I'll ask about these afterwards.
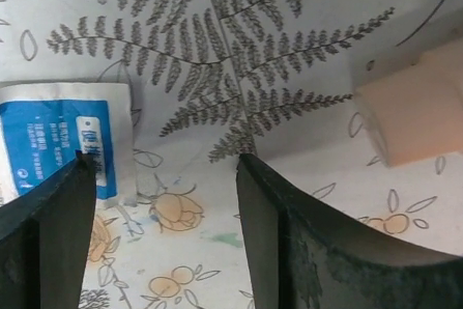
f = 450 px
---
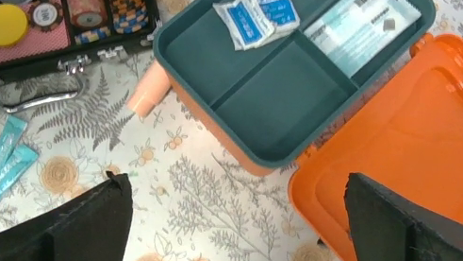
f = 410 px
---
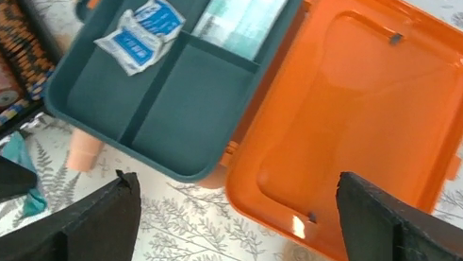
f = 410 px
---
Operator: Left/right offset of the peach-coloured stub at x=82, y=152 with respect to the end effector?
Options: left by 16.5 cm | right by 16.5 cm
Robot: left by 16.5 cm
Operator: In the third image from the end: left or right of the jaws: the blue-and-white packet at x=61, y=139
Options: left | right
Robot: left
